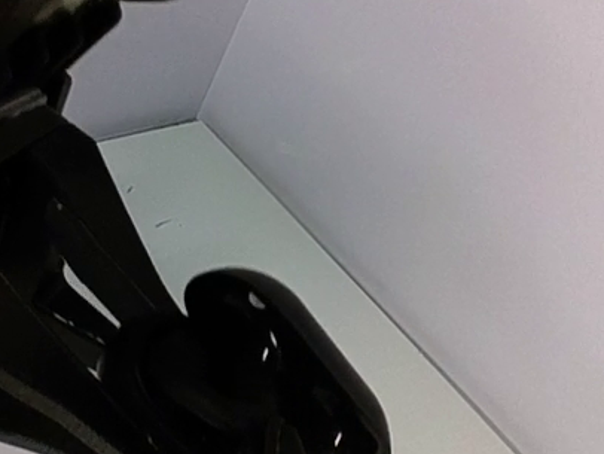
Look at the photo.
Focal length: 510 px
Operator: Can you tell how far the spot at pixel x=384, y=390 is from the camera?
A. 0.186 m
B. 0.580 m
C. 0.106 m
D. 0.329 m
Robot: B
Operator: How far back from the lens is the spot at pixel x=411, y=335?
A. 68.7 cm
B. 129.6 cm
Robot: A
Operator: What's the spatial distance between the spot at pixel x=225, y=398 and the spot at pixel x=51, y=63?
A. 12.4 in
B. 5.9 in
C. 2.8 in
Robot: C
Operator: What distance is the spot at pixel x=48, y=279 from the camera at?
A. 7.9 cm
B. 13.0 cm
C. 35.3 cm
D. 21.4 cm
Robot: B
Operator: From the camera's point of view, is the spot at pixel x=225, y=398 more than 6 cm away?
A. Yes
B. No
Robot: A
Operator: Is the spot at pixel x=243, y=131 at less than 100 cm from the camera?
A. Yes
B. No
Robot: A
